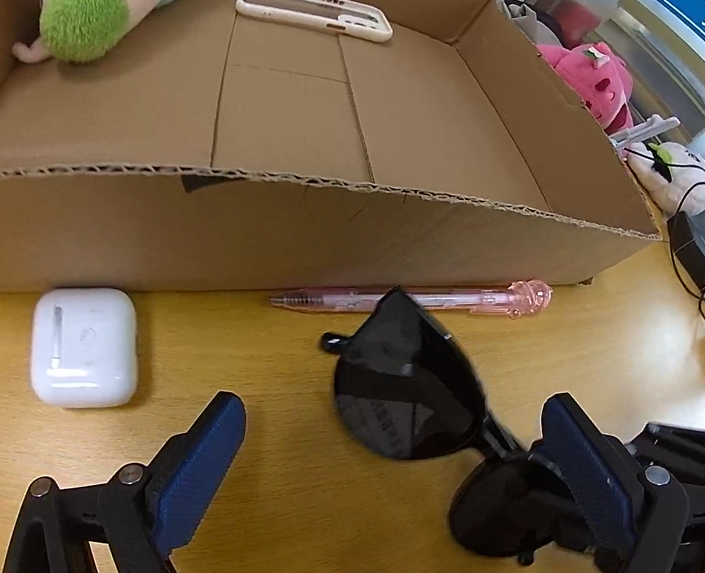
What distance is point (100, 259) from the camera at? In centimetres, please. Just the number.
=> 9.7
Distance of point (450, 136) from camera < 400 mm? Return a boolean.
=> True
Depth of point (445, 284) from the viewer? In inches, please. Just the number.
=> 7.1
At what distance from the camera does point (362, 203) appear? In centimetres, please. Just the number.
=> 9.3
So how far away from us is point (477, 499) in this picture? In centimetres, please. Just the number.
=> 12.8
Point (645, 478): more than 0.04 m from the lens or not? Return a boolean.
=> True
